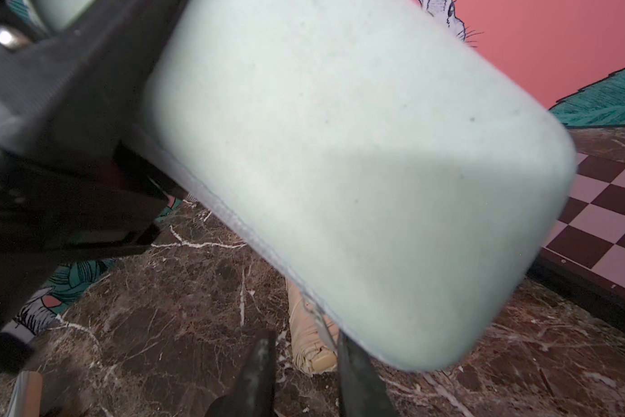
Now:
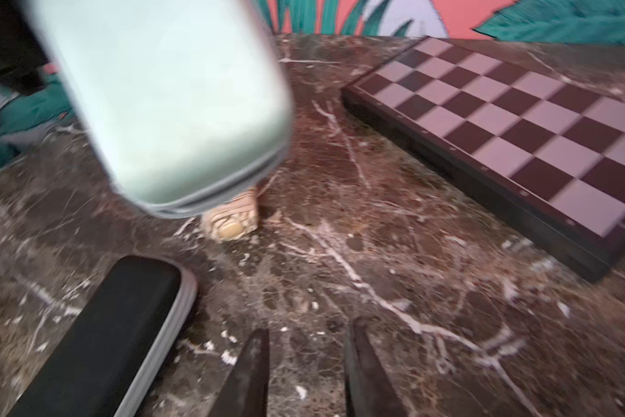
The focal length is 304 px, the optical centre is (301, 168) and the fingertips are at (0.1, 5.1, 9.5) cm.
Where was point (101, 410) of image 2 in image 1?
out of view
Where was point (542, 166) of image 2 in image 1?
out of view
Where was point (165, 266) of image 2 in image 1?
[263, 413]
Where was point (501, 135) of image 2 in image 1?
[619, 243]
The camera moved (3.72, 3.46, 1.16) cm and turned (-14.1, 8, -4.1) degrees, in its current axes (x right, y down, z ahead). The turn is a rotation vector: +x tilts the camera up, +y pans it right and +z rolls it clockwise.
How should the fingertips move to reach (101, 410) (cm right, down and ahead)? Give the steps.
In image 1: out of view, so can't triangulate
Depth ≈ 19.3 cm
Right of the camera ≈ -12.8 cm
Down from the camera ≈ 14.3 cm
Offset = (right, down, depth) - fingertips = (-12.8, 14.3, 19.3) - (0.1, 5.1, 9.5) = (-12.9, 9.2, 9.8) cm
If I closed now, would that point be between the fingertips? no
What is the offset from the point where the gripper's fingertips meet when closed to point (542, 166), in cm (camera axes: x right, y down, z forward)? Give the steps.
In image 1: out of view, so can't triangulate
Depth ≈ 24.0 cm
Right of the camera = (x - centre x) * depth / focal length = (542 - 301) * 24.0 / 304 = 19.0 cm
Down from the camera = (y - centre y) * depth / focal length = (166 - 168) * 24.0 / 304 = -0.2 cm
Offset = (right, down, depth) - fingertips = (19.0, -0.2, 24.0) - (0.1, 5.1, 9.5) = (18.9, -5.3, 14.5) cm
If I closed now, would that point be between the fingertips? no
